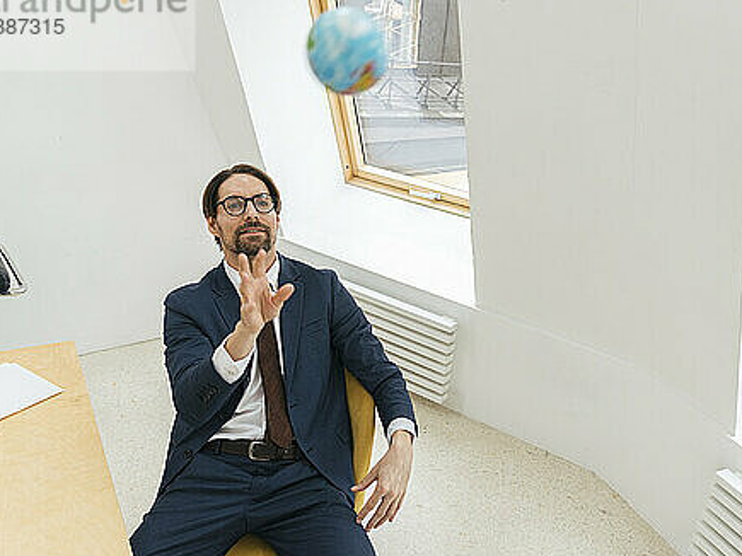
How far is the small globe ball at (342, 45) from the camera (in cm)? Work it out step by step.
Endpoints: (347, 6), (347, 95)
Physical size ~ 18.5 cm
Apparent size = 95 - 6 = 89 px
Focal length ~ 910 px
Distance from the camera = focal length * physical size / apparent size = 910 * 18.5 / 89 = 189.2 cm
